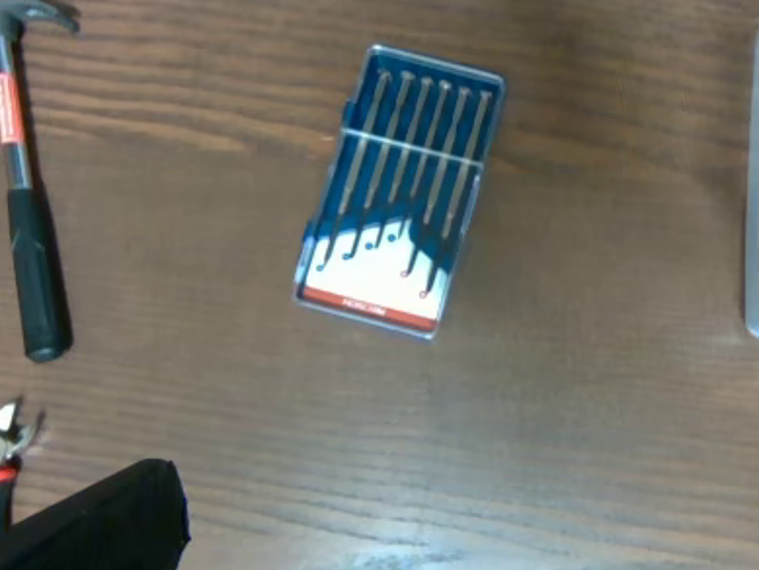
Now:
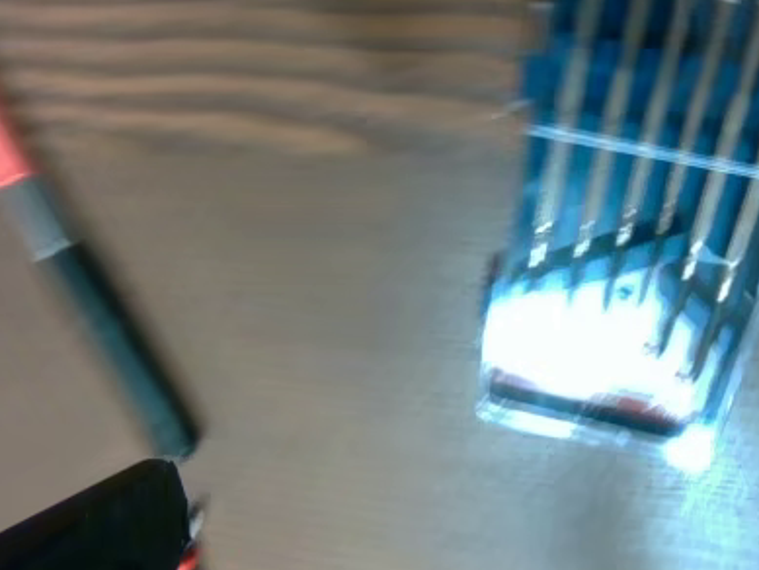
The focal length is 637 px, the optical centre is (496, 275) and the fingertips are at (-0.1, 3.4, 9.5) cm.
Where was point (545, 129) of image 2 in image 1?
[354, 132]
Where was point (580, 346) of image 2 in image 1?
[362, 270]
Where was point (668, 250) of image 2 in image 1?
[415, 206]
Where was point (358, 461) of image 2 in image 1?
[191, 366]
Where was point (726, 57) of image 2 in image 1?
[444, 113]
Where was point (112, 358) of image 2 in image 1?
[30, 267]
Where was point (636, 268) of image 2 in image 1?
[397, 217]
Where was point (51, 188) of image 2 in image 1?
[35, 156]
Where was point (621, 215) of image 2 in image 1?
[390, 187]
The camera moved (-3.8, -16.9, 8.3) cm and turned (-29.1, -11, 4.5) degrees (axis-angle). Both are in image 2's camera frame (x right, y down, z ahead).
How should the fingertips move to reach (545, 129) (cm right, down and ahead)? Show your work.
In image 1: (354, 132)
Lens distortion: small
Corrected for the turn = (354, 132) rotated by (29.1, 11, -4.5) degrees = (430, -270)
Parallax in y = -270 - 129 = -399 px
Pixels from centre = -270 - 275 = -545 px
Depth = (focal length * move down - pixels from centre * move ahead) / parallax = (637 * (-16.9) - (-545) * 8.3) / (-399) = (-10765.3 - (-4523.5)) / (-399) = -6241.8 / (-399) = 15.6 cm
Right of the camera = (x - centre x) * depth / focal length = (545 - 496) * 15.6 / 637 = 1.2 cm
Down from the camera = (y - centre y) * depth / focal length = (129 - 275) * 15.6 / 637 = -3.6 cm
From the fingertips = (right, down, depth) - fingertips = (1.2, -3.6, 15.6) - (-0.1, 3.4, 9.5) = (1.3, -7.0, 6.1) cm
Would the fingertips close on that exact spot? no
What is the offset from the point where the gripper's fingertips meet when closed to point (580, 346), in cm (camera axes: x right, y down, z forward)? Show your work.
In image 1: (362, 270)
Lens distortion: small
Corrected for the turn = (362, 270) rotated by (29.1, 11, -4.5) degrees = (465, -75)
Parallax in y = -75 - 346 = -421 px
Pixels from centre = -75 - 275 = -350 px
Depth = (focal length * move down - pixels from centre * move ahead) / parallax = (637 * (-16.9) - (-350) * 8.3) / (-421) = (-10765.3 - (-2905)) / (-421) = -7860.3 / (-421) = 18.7 cm
Right of the camera = (x - centre x) * depth / focal length = (580 - 496) * 18.7 / 637 = 2.5 cm
Down from the camera = (y - centre y) * depth / focal length = (346 - 275) * 18.7 / 637 = 2.1 cm
From the fingertips = (right, down, depth) - fingertips = (2.5, 2.1, 18.7) - (-0.1, 3.4, 9.5) = (2.6, -1.3, 9.2) cm
Would the fingertips close on that exact spot? no
